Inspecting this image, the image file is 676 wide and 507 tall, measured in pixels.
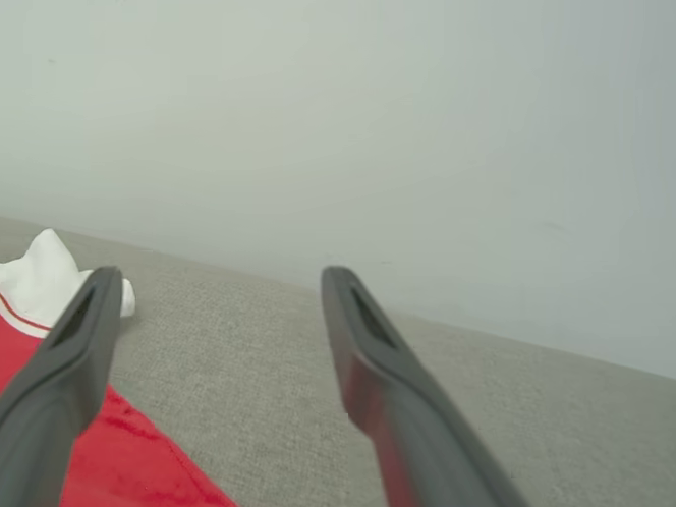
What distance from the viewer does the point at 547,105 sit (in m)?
0.596

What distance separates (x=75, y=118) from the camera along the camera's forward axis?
625 millimetres

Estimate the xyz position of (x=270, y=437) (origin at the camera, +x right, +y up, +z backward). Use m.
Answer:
(-0.039, -0.107, -0.288)

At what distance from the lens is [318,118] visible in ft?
2.003

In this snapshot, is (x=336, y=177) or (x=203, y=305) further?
(x=336, y=177)

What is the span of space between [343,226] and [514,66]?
25.3 cm

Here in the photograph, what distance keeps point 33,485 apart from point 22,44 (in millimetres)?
731

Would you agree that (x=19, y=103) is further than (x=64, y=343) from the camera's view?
Yes

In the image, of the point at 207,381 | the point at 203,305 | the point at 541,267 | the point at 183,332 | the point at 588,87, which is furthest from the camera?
the point at 541,267

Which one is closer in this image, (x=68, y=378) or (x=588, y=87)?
(x=68, y=378)

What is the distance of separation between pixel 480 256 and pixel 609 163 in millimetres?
163

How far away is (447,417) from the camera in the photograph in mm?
76

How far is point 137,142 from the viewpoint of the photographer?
2.070 ft

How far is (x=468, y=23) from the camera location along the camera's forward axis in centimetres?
57.1

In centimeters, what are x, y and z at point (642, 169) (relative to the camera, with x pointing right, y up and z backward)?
(32.1, 9.1, -61.5)

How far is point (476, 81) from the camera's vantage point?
1.937ft

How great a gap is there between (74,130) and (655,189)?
0.707 metres

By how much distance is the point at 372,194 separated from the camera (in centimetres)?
63.9

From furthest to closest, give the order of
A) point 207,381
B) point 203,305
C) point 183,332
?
point 203,305 → point 183,332 → point 207,381

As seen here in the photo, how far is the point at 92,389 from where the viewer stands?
79 mm

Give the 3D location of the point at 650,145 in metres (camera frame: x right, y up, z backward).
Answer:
(0.323, 0.115, -0.606)

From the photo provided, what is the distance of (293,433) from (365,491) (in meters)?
0.050

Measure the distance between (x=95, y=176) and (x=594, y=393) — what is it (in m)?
0.620
